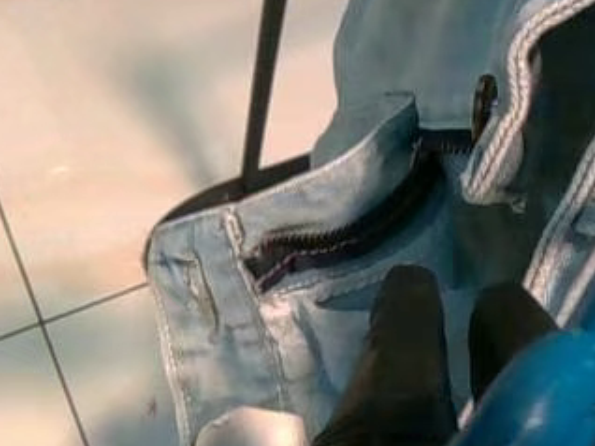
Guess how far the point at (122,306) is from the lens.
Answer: Approximately 839 mm.
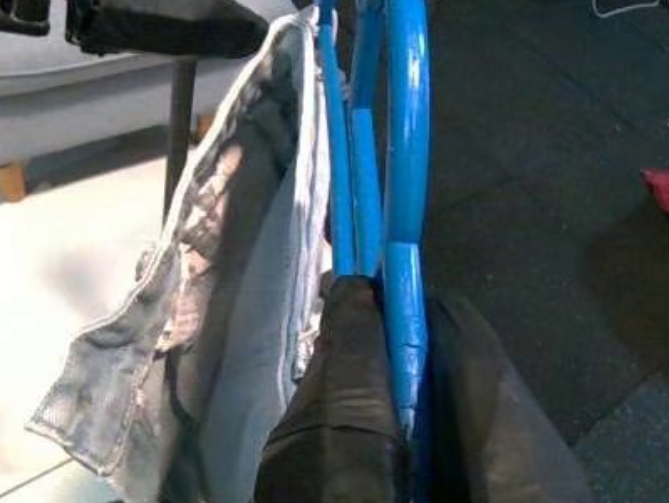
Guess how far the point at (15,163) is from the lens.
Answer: Approximately 1051 mm.
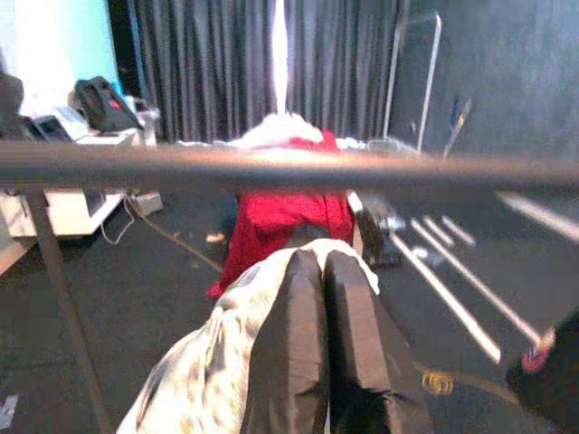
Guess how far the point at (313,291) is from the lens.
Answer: Approximately 74 mm.
